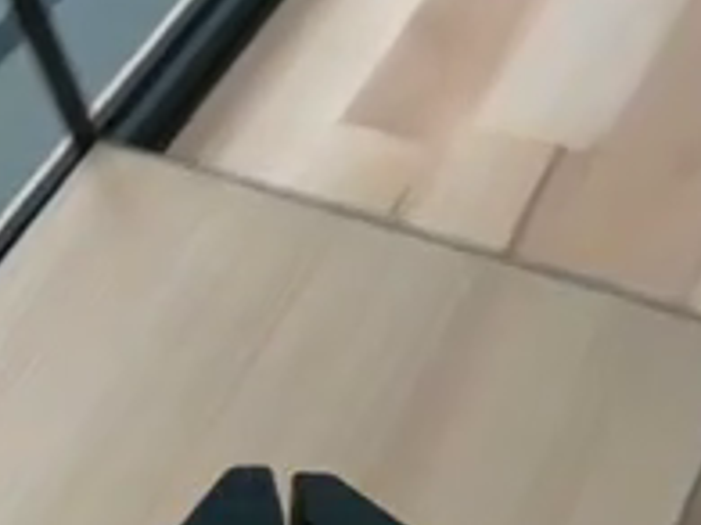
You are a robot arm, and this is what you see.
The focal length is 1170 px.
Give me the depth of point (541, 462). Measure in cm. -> Approximately 27.0cm.
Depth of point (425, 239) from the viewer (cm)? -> It's 31.6cm away.
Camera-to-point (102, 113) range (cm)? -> It's about 40.5cm away.
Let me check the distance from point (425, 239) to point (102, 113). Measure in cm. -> Roughly 14.6cm in a straight line.
